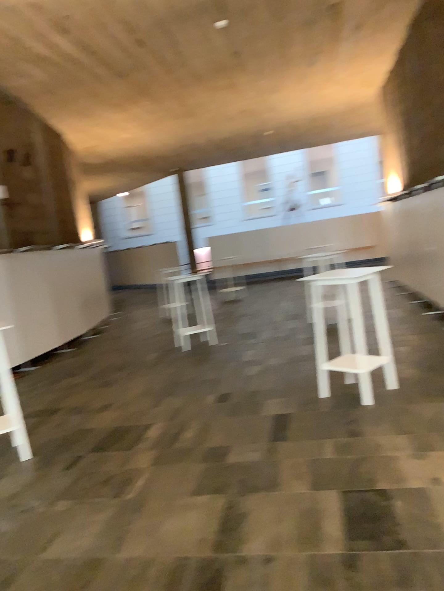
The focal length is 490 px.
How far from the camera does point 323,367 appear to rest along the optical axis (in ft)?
15.7

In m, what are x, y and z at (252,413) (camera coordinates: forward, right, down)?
(4.52, 0.29, 1.15)

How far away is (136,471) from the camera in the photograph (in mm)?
3660

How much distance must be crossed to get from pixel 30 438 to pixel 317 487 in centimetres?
291

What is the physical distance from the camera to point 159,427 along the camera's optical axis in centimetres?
447

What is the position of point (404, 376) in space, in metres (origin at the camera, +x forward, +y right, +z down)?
(4.94, 1.86, 0.88)

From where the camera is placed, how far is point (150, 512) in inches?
120

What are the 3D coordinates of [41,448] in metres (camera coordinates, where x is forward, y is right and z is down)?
(4.38, -1.61, 1.43)

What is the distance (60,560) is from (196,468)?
113 cm

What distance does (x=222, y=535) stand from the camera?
2.70 metres

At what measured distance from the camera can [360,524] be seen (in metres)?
2.62

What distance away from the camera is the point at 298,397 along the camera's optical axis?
4785 mm

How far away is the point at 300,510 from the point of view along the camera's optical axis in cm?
284

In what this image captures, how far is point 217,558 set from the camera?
2.52m

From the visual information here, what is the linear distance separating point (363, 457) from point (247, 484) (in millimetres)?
831
